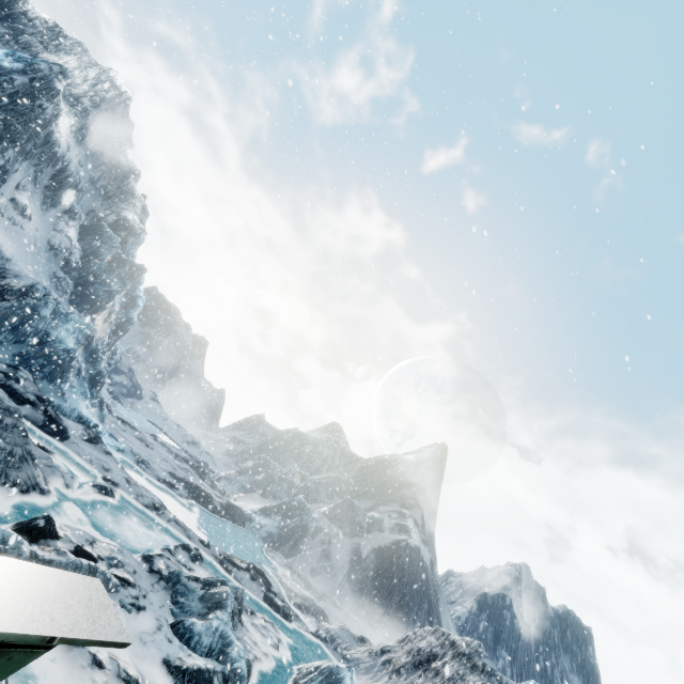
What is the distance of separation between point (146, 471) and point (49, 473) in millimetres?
13380

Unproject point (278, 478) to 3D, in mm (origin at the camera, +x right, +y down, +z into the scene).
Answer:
(-10389, 22263, 55875)

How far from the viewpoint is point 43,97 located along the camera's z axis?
2847cm

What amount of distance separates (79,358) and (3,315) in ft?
16.9

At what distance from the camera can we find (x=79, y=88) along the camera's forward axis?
38188 mm

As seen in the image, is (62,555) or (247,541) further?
(247,541)

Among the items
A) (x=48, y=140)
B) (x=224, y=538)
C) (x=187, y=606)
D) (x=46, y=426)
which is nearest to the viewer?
(x=187, y=606)

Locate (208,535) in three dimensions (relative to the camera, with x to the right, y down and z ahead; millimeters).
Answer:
(-9216, 13435, 23688)

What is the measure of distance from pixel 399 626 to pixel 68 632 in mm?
46804

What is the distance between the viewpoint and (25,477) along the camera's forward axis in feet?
35.1

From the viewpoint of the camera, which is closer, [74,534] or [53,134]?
[74,534]

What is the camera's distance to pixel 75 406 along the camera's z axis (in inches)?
874

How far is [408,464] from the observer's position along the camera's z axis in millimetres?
70875

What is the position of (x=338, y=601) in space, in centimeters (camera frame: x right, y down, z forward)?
(-37, 2593, 3422)

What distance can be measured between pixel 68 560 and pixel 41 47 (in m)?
51.1

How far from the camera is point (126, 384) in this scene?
67750 mm

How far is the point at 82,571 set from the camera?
833 centimetres

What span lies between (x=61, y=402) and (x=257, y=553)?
20473 mm

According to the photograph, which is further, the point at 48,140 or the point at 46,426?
the point at 48,140

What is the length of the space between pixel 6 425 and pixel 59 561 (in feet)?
18.3

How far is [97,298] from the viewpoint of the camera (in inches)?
1435

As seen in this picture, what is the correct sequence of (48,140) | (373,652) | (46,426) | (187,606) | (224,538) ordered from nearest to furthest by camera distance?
(187,606)
(46,426)
(373,652)
(224,538)
(48,140)

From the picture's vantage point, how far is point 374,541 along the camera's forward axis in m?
45.4
